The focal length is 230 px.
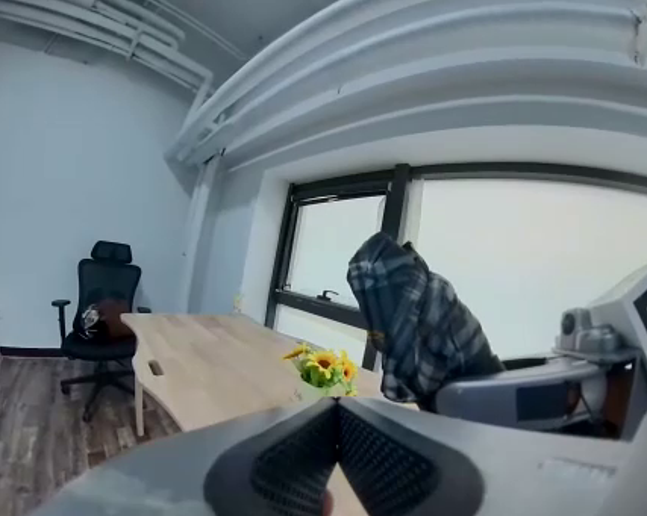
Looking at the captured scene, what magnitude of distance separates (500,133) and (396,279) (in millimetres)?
1032

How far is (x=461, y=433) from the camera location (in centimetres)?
5.6

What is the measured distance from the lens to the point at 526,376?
9.1 cm

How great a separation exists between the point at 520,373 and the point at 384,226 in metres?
1.14

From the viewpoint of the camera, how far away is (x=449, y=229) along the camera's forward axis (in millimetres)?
1073

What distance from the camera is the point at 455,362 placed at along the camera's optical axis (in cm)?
11.9

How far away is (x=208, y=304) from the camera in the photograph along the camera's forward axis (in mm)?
1810

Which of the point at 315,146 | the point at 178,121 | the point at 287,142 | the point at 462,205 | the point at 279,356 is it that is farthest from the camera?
the point at 178,121

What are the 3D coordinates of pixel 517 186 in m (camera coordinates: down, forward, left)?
(-0.360, 0.884, -0.924)

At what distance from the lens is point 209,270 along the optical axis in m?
1.90

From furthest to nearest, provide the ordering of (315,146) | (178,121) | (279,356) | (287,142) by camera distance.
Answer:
1. (178,121)
2. (287,142)
3. (315,146)
4. (279,356)

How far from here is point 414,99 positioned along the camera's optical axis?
954mm

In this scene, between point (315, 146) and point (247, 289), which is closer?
point (315, 146)

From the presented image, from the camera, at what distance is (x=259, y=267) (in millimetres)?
1607

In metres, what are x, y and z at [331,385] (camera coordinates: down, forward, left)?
(0.295, 0.482, -0.017)

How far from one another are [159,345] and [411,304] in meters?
0.93

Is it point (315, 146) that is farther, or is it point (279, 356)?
point (315, 146)

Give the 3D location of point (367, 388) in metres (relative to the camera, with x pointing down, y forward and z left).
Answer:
(0.440, 0.692, -0.149)

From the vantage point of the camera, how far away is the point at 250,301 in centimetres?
155.9

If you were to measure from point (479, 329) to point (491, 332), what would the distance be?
3.391 ft

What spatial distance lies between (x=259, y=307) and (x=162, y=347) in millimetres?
920

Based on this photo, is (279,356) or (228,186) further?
(228,186)

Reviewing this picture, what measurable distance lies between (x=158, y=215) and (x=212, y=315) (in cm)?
135.7
